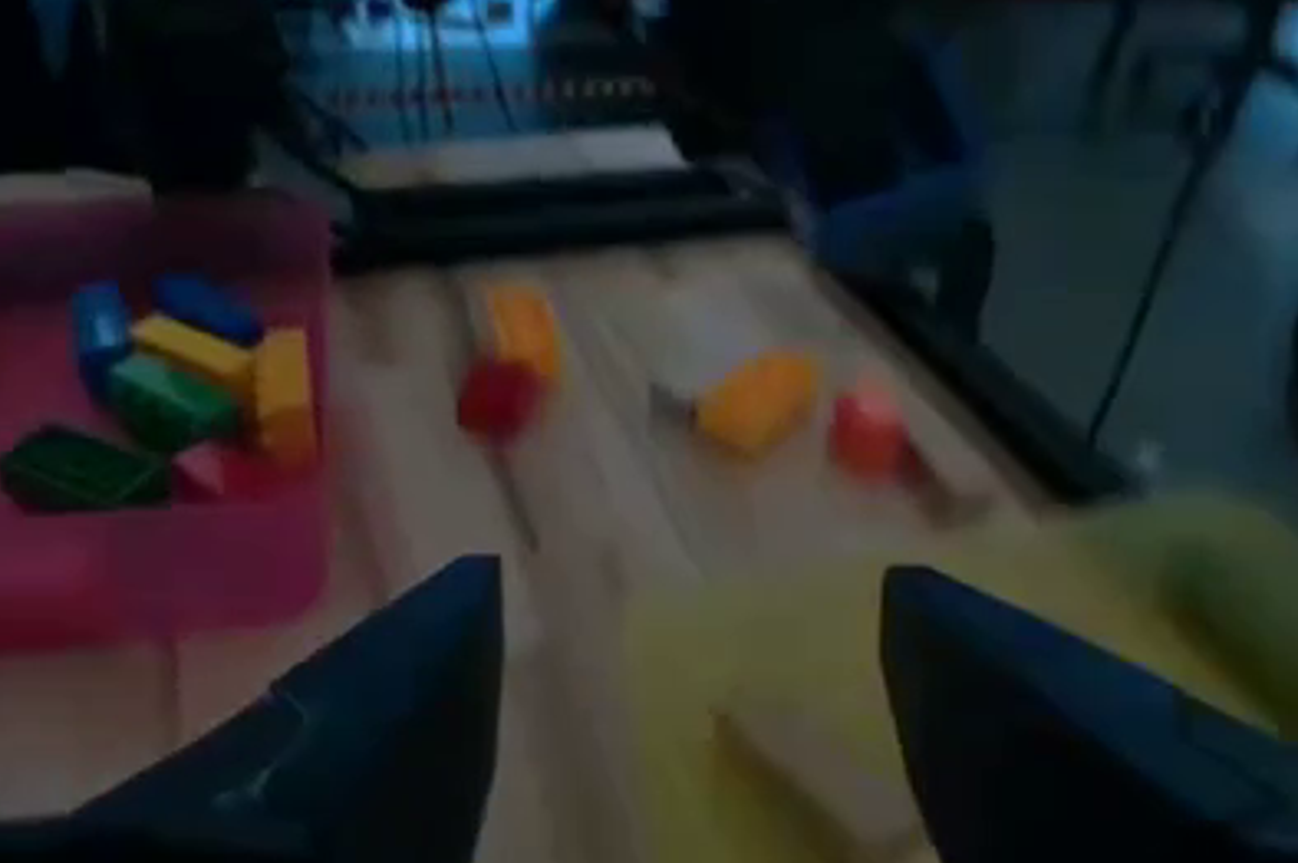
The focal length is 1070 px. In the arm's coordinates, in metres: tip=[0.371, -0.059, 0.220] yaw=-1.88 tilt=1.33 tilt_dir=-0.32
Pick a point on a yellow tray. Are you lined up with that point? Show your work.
Yellow tray: at (1253, 640)
Going straight down, the gripper lands: below the picture
Error right in the picture ≈ 0.244 m
Error up in the picture ≈ 0.204 m
Picture right, in the arm's axes = (cos(yaw), sin(yaw)) = (cos(-1.88), sin(-1.88)) = (-0.304, -0.953)
Picture up, in the arm's axes = (-sin(yaw), cos(yaw)) = (0.953, -0.304)
Move = error right × picture right + error up × picture up = 0.244 × (-0.304, -0.953) + 0.204 × (0.953, -0.304) = (0.120, -0.295) m
Goal = tip + move = (0.371, -0.059) + (0.120, -0.295) = (0.491, -0.354) m
Length of the move = √(0.120² + (-0.295)²) = 0.318 m
Lined up (within 0.02 m)? 0.318 ≥ 0.02, so no
